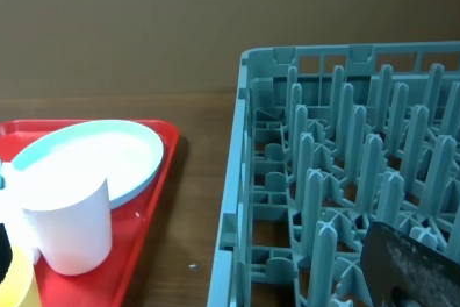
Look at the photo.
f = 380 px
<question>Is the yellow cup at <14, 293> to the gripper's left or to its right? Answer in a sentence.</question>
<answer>In this image, the yellow cup at <14, 293> sits on the gripper's left.</answer>
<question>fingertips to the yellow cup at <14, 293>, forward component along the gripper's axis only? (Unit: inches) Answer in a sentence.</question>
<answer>Moving straight along its axis, the tool tip reaches the level of the yellow cup at <14, 293> after 3.1 inches.</answer>
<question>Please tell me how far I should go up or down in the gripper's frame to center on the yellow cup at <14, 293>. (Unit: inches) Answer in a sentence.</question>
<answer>The up/down offset of the yellow cup at <14, 293> from the tool axis, in the gripper's own frame, is 4.7 inches down.</answer>
